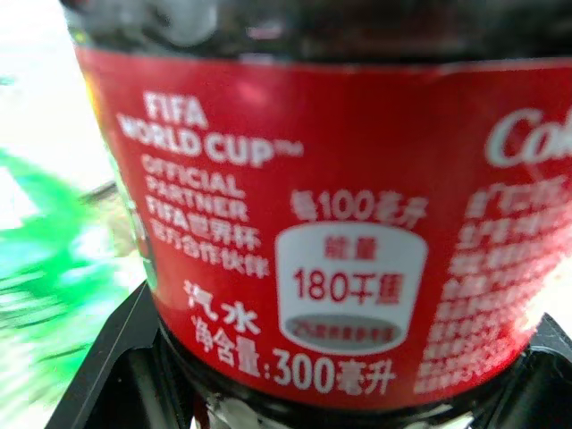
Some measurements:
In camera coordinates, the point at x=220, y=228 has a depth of 0.045 m.
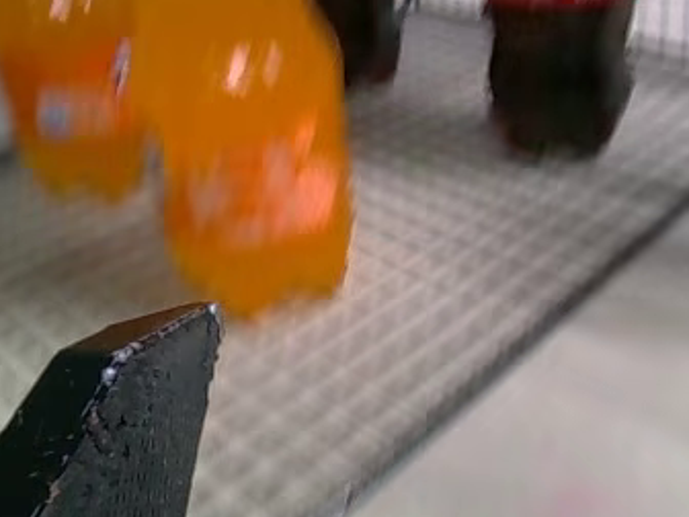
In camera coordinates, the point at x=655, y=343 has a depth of 0.239 m.
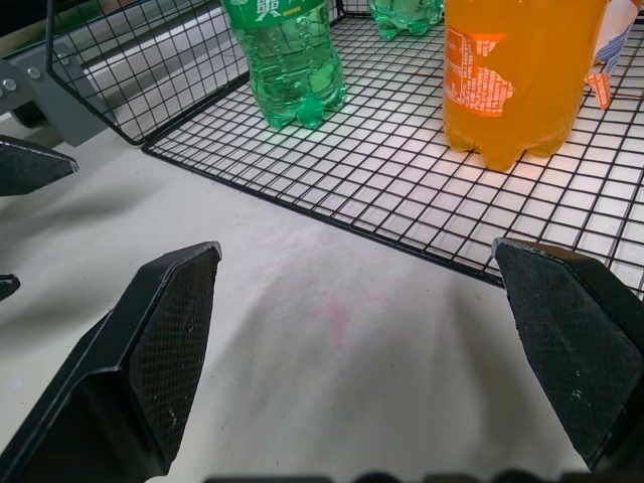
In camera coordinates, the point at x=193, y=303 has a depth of 0.086 m.
